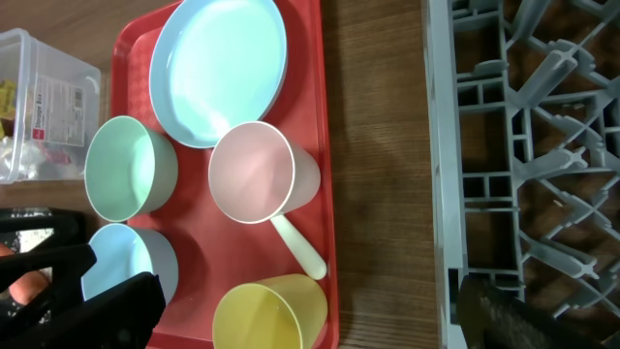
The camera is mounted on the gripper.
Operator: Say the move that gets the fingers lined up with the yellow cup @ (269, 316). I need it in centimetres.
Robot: 3.5 to the left; 17.0 down
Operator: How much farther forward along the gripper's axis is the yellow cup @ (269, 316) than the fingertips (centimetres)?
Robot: 13.7
